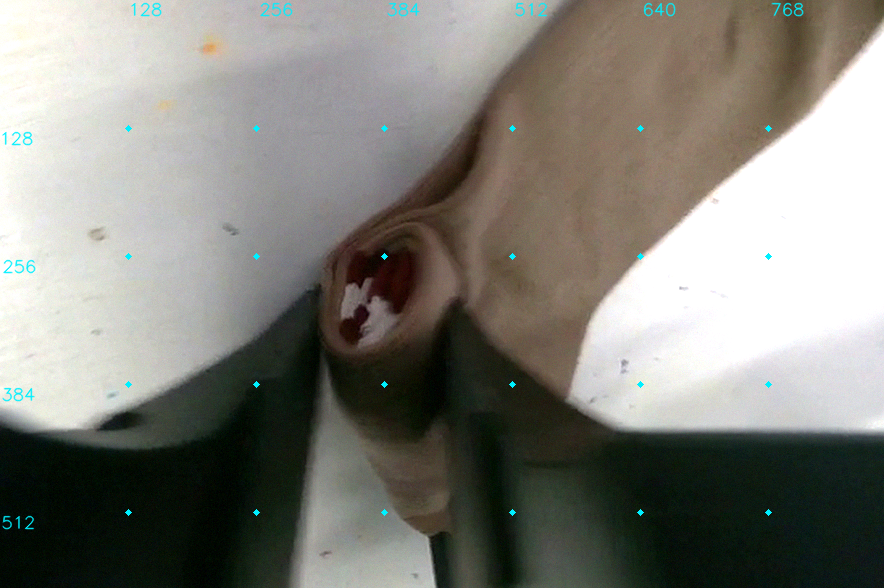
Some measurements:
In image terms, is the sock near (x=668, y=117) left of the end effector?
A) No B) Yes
A
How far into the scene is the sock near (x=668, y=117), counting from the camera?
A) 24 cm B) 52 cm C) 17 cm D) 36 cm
C
